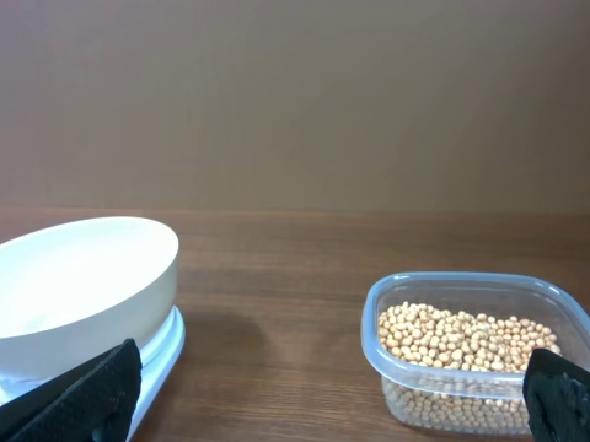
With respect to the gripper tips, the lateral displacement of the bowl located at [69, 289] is 24 centimeters left.
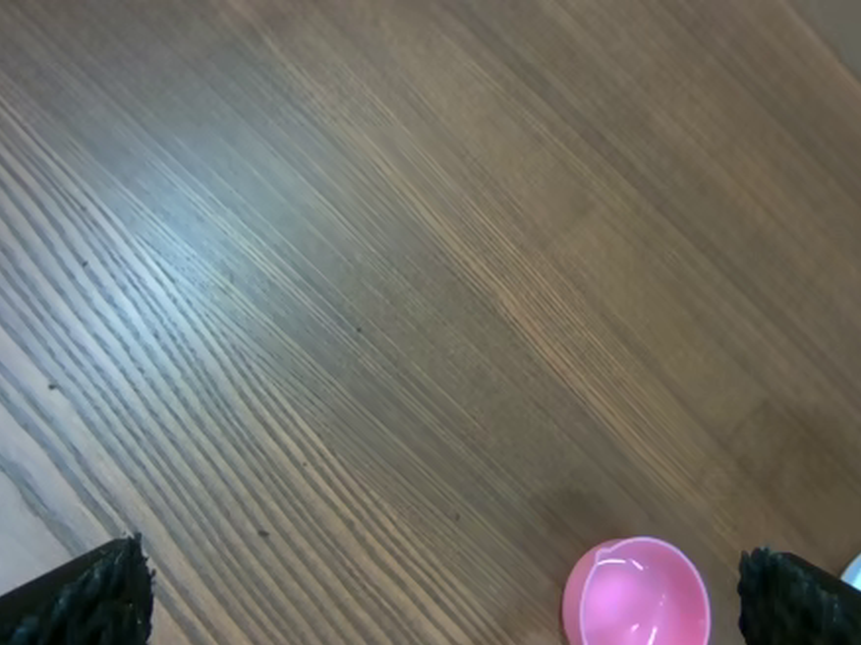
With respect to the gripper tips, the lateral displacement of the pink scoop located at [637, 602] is 9 centimeters right.
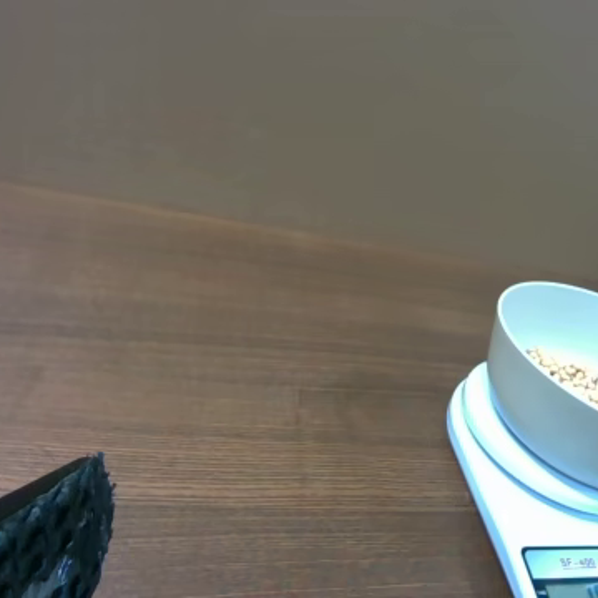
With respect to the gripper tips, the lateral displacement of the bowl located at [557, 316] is 14 centimeters right.
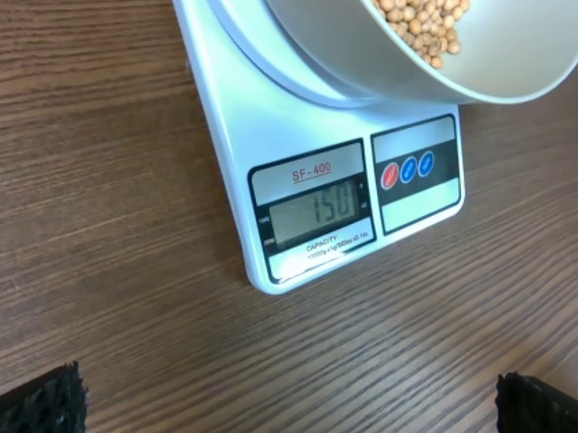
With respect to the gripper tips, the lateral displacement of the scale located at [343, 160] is 2 centimeters right.
